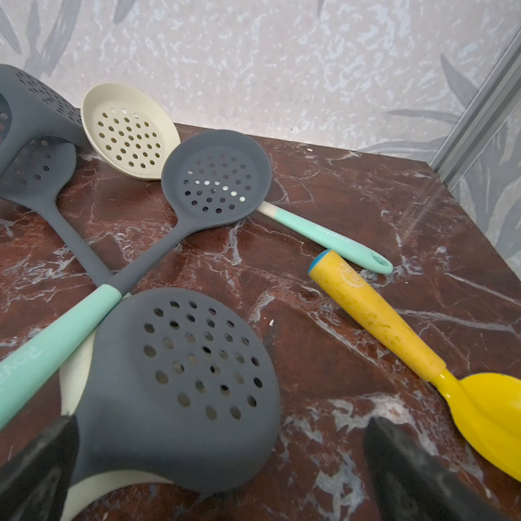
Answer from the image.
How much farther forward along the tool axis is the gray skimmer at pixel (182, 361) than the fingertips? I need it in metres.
0.039 metres

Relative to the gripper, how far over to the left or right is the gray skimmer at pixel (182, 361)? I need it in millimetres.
18 millimetres to the left

